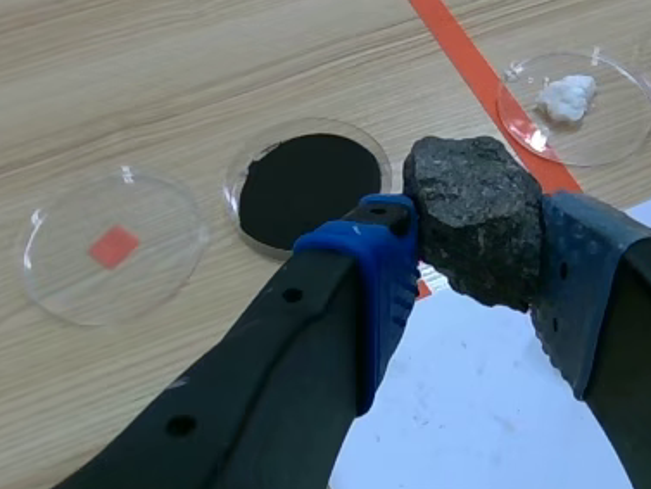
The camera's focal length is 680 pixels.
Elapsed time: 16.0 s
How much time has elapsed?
16.0 s

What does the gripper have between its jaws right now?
A dark, rough rock

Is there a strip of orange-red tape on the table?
Yes, there is.

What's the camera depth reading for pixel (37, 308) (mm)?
346 millimetres

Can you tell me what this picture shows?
A gripper with blue-padded jaws holds a dark, rough rock above a wooden surface with a white sheet, a strip of orange-red tape and three clear round dishes holding a small red square, something black and a white lump.

